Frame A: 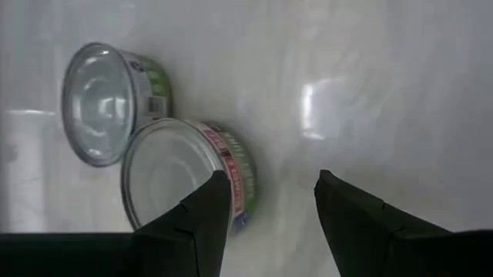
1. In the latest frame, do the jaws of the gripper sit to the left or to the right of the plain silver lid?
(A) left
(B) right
B
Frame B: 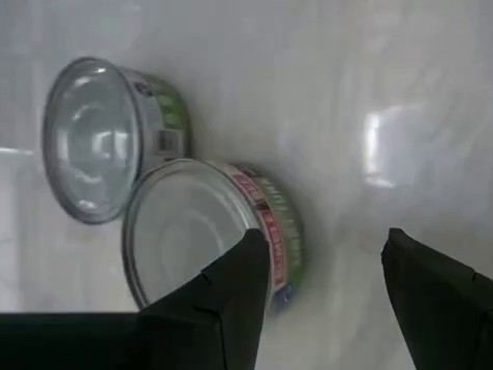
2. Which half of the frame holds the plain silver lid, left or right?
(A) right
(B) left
B
